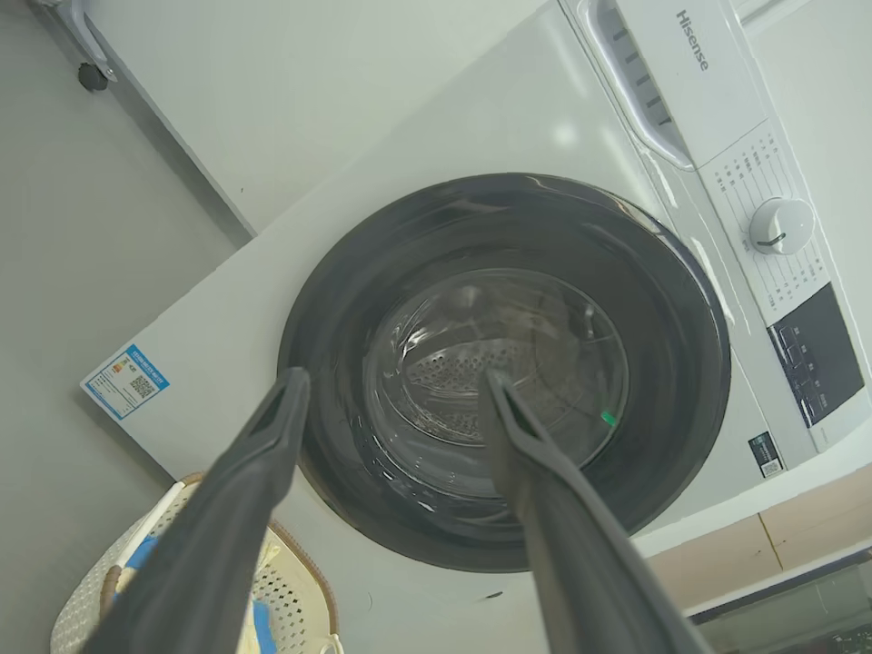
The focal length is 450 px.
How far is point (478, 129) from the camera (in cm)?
42.6
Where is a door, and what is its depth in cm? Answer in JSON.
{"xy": [671, 363], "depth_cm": 46.2}
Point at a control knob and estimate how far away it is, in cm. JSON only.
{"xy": [780, 225], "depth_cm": 43.6}
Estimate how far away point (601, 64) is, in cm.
40.6
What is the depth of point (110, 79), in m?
1.09
